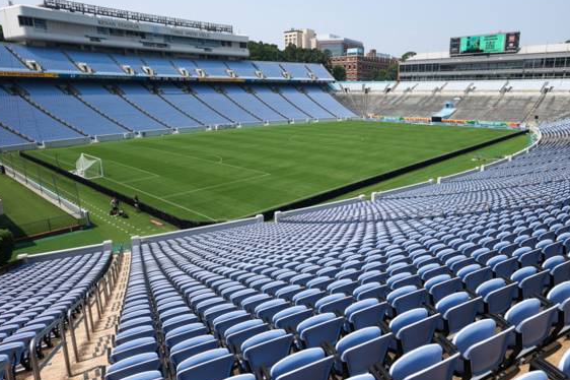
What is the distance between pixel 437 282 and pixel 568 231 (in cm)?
493

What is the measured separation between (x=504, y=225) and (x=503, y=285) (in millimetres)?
6263

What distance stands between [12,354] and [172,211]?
71.5ft

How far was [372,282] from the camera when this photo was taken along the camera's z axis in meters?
7.58

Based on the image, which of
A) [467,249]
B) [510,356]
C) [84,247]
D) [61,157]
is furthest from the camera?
[61,157]

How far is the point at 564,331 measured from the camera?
16.5ft

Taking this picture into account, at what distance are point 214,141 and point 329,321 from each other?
167 feet

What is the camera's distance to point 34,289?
13.0 meters

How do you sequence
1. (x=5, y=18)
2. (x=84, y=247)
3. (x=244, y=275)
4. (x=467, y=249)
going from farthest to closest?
(x=5, y=18) > (x=84, y=247) > (x=244, y=275) > (x=467, y=249)

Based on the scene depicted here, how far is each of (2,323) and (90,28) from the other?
3149 inches

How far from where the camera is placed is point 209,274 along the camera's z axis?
11.5 m

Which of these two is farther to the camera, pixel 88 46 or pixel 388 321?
pixel 88 46

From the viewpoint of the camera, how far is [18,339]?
739 centimetres

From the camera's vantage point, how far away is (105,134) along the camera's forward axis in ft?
193

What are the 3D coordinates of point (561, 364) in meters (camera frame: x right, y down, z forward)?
(2.46, 1.55, 3.36)

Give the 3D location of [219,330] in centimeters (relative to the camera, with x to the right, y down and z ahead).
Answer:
(-97, 213, 628)

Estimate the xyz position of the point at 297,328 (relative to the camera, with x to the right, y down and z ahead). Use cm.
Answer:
(19, 188, 551)

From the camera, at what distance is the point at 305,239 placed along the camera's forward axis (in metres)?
16.2

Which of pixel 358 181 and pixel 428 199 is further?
pixel 358 181

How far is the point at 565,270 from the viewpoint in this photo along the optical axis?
6.19 metres

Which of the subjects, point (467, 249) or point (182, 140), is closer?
point (467, 249)

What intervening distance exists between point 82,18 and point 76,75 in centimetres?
1410

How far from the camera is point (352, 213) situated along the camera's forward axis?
866 inches
